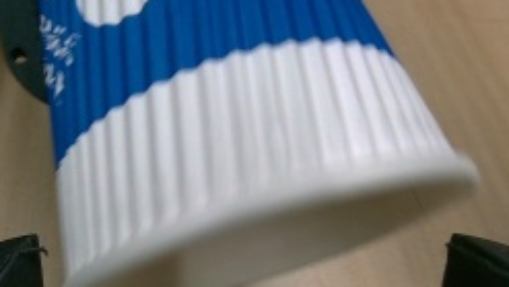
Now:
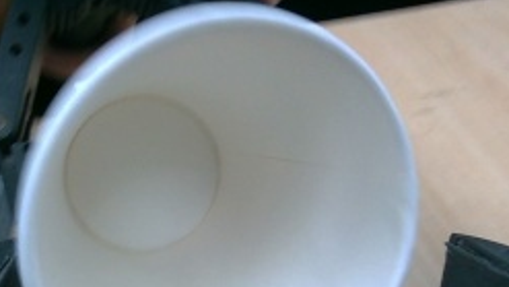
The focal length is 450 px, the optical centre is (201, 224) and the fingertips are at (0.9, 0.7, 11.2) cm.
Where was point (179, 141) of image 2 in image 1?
out of view
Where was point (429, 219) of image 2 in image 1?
[501, 123]
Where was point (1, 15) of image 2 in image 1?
out of view
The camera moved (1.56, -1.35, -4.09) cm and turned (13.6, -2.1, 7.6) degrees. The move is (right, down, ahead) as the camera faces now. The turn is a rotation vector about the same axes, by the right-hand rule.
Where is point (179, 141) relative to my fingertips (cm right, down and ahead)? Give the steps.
In image 1: out of view, so can't triangulate
Estimated depth ~ 10.3 cm
Right of the camera = (x - centre x) * depth / focal length = (179 - 201) * 10.3 / 450 = -0.5 cm
Down from the camera = (y - centre y) * depth / focal length = (141 - 224) * 10.3 / 450 = -1.9 cm
Offset = (right, down, depth) - fingertips = (-0.5, -1.9, 10.3) - (0.9, 0.7, 11.2) = (-1.4, -2.6, -0.9) cm
Between the fingers? no
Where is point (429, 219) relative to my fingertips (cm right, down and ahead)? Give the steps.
In image 1: (501, 123)
Lens distortion: small
With the camera's turn undone = (501, 123) rotated by (-13.6, 2.1, -7.6) degrees = (505, 191)
Parallax in x = 505 - 429 = 76 px
Pixels from centre = 505 - 201 = 304 px
Depth = (focal length * move right - pixels from centre * move ahead) / parallax = (450 * 1.56 - 304 * (-4.09)) / 76 = (702 - (-1243.36)) / 76 = 1945.36 / 76 = 25.6 cm
Right of the camera ~ 13.2 cm
Down from the camera ~ -0.3 cm
Offset = (right, down, depth) - fingertips = (13.2, -0.3, 25.6) - (0.9, 0.7, 11.2) = (12.3, -1.0, 14.4) cm
Between the fingers? no
